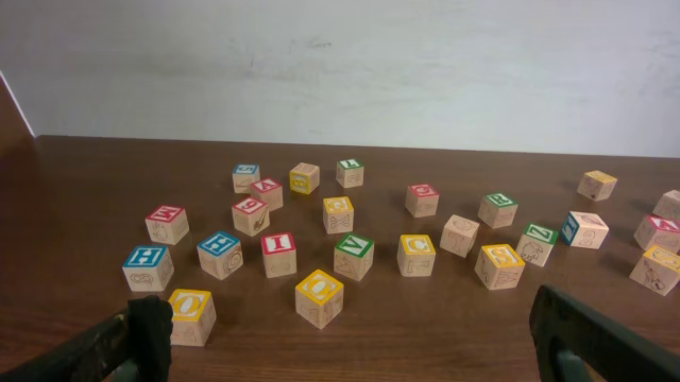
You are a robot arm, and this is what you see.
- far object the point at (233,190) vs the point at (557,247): point at (233,190)
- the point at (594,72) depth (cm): 56
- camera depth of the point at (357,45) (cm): 55
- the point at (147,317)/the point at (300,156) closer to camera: point at (147,317)
